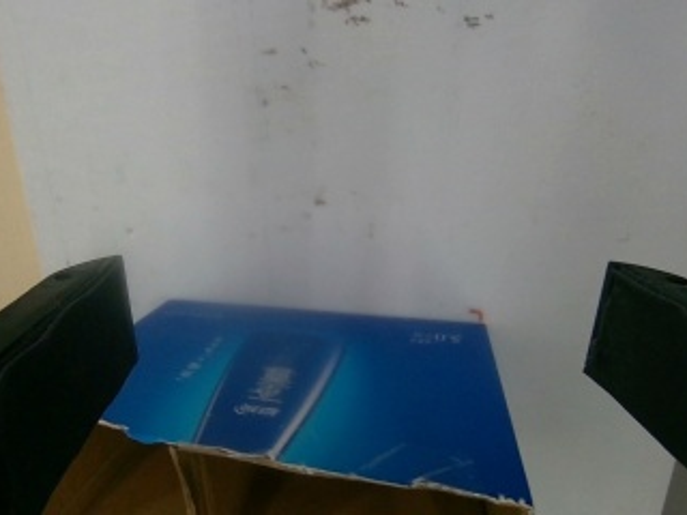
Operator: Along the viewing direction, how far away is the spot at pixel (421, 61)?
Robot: 28.9cm
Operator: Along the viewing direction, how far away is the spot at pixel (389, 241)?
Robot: 32.7cm
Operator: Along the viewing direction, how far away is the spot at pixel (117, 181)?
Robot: 34.4cm
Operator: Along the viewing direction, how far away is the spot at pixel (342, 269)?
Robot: 33.9cm
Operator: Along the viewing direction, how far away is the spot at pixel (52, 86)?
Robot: 32.8cm
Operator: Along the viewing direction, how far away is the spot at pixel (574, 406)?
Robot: 34.6cm
